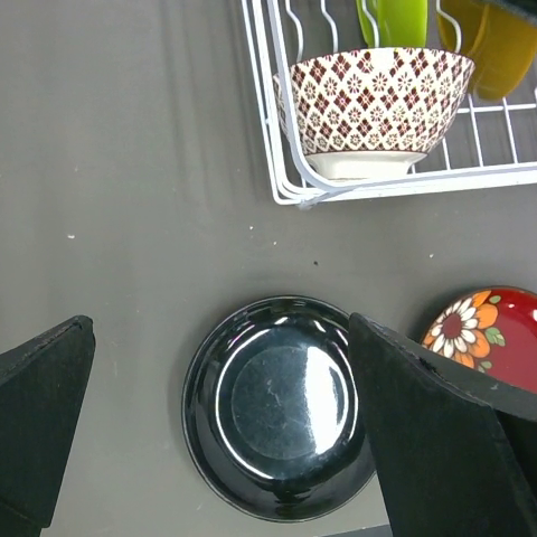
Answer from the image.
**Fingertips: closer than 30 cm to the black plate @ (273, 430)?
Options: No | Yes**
Yes

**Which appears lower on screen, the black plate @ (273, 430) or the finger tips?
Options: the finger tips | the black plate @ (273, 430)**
the black plate @ (273, 430)

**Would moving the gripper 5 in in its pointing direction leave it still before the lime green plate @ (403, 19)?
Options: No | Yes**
Yes

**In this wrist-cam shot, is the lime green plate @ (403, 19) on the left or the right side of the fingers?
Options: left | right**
right

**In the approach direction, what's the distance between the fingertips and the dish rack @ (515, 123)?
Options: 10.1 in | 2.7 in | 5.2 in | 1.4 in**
10.1 in

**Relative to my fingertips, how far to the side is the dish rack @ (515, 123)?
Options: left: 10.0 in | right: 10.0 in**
right: 10.0 in

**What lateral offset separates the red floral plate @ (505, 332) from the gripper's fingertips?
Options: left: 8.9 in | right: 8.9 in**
right: 8.9 in

